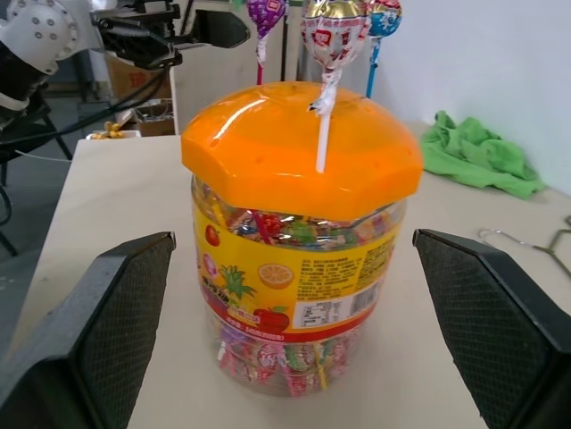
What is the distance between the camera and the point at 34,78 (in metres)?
0.323

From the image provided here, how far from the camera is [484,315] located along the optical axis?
0.230 ft

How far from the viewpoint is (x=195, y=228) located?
22.6 centimetres

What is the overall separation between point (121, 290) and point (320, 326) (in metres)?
0.173

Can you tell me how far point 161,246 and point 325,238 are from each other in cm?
10.5

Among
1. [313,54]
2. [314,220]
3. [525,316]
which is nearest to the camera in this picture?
[525,316]

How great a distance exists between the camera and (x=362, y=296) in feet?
0.732

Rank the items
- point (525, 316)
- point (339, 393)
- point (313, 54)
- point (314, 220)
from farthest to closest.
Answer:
1. point (339, 393)
2. point (314, 220)
3. point (313, 54)
4. point (525, 316)

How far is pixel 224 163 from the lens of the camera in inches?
6.88

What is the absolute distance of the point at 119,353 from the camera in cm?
6.6

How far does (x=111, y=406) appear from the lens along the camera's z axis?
0.063m

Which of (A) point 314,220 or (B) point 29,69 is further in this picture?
(B) point 29,69

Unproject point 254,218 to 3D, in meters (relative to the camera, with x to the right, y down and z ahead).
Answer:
(-0.013, 0.002, 0.184)

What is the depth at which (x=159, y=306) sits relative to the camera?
0.089 metres

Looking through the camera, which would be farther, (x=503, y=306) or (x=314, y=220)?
(x=314, y=220)

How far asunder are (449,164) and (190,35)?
0.527 metres

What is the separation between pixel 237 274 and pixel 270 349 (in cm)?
6.8

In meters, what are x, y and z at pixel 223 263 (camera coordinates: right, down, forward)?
(-0.033, 0.028, 0.208)

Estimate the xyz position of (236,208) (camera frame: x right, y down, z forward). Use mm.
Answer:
(-23, -4, 188)

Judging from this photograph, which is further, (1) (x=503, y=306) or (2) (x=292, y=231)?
(2) (x=292, y=231)

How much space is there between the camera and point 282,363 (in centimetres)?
24.7

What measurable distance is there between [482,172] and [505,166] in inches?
2.71
